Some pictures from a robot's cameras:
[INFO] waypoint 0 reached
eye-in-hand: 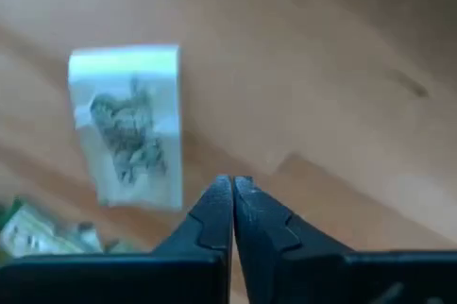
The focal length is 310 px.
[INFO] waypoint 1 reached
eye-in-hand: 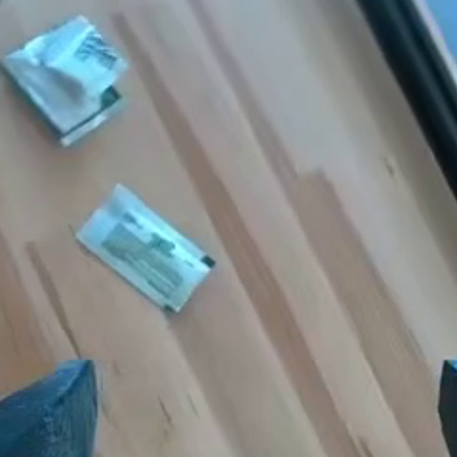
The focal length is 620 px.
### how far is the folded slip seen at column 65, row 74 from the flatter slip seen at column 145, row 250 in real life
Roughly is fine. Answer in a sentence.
I'd say 95mm.

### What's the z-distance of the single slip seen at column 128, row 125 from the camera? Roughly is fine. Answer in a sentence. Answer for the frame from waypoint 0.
I'd estimate 103mm.

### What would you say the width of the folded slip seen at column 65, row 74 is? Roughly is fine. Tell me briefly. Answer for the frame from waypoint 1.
Somewhere near 49mm.

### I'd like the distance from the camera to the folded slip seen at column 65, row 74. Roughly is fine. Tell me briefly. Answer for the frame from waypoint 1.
Around 303mm.

